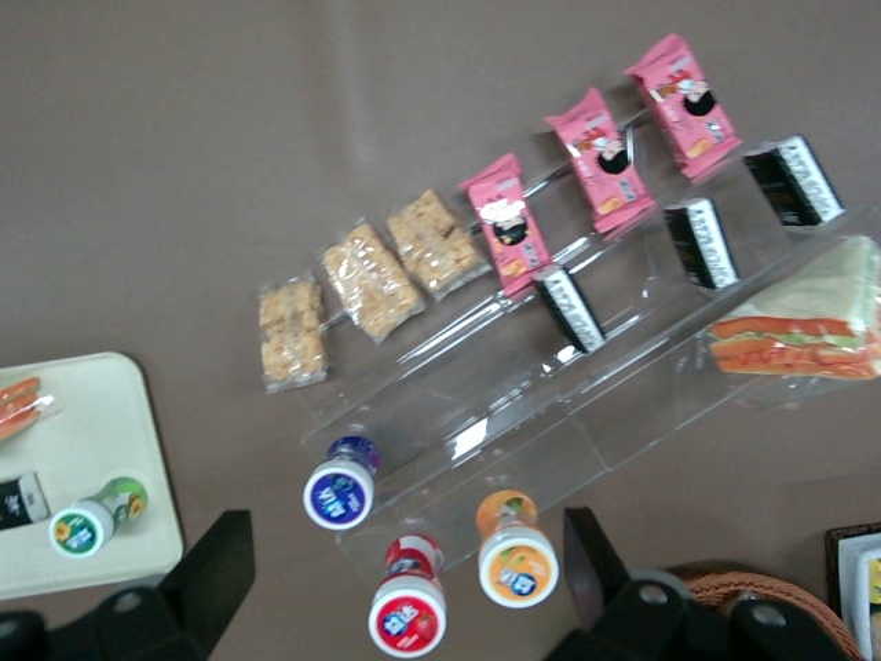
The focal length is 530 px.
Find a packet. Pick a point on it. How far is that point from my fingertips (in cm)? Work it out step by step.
Where the fingertips would meet: pixel (413, 513), depth ≈ 15.5 cm
Packet: pixel (675, 88), depth ≈ 48.2 cm
Ahead = object depth - fingertip depth = 48.2 - 15.5 = 32.7 cm
Right of the fingertips ≈ 21.9 cm
Down from the fingertips ≈ -27.5 cm
Distance = √(ahead² + right² + down²) = √(32.7² + 21.9² + (-27.5)²) = 48.0 cm
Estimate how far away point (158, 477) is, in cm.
60.4
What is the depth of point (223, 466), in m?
0.605
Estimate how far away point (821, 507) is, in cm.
60.1
